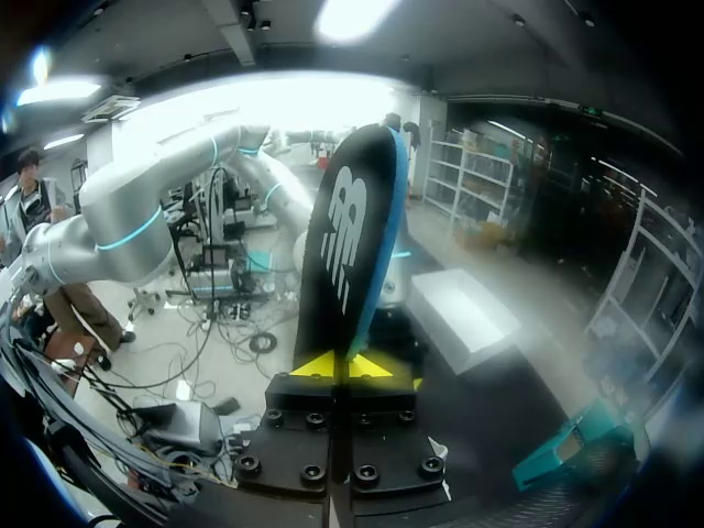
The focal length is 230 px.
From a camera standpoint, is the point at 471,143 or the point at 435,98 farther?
the point at 435,98

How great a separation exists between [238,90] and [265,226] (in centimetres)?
270.8

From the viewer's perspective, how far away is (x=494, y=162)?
2.79 m

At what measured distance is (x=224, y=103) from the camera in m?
3.01

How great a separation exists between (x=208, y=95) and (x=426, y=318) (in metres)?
4.74

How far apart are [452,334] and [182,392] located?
1561 millimetres

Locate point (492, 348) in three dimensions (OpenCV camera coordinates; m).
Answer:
(0.432, 0.239, 0.551)

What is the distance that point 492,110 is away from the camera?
3.29 metres

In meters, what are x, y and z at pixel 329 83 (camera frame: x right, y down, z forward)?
(-0.289, -3.452, 3.365)

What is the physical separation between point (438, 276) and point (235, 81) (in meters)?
4.58

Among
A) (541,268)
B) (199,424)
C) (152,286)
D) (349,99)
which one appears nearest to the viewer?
(199,424)

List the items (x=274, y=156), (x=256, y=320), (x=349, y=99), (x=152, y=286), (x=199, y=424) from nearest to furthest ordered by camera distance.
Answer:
(x=199, y=424) → (x=274, y=156) → (x=256, y=320) → (x=152, y=286) → (x=349, y=99)

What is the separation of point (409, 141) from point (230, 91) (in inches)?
146.49

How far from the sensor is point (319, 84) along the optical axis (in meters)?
3.33

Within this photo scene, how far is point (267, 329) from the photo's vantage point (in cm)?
165.6

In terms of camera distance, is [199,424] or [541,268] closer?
[199,424]

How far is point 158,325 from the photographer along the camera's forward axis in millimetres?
1514

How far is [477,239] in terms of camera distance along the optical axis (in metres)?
2.99

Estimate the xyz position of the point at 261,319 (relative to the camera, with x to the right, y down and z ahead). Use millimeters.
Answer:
(-662, 419, 1729)

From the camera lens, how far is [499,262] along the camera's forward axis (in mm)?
2846

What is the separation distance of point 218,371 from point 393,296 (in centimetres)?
146.6

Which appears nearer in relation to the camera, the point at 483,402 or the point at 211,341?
the point at 483,402

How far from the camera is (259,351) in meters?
1.48
